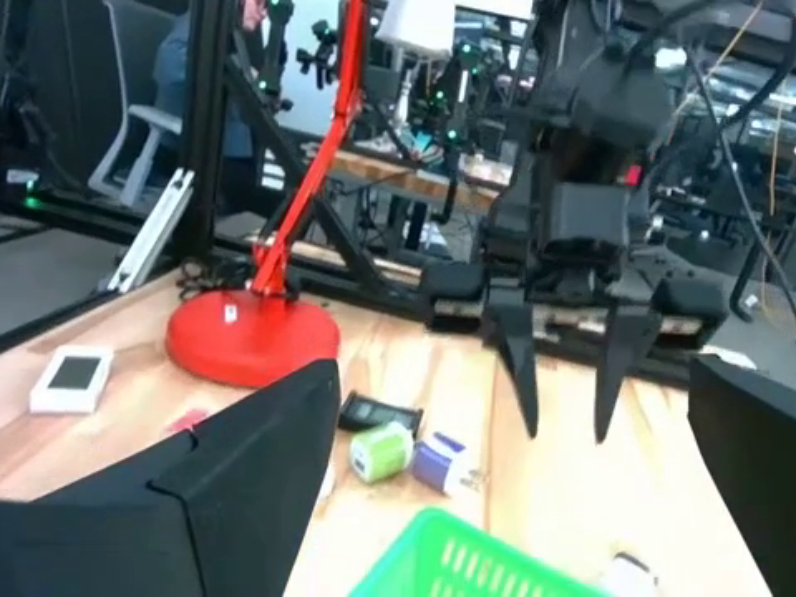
[INFO] gripper tip distance to the green tray at pixel [441, 561]: 0.21 m
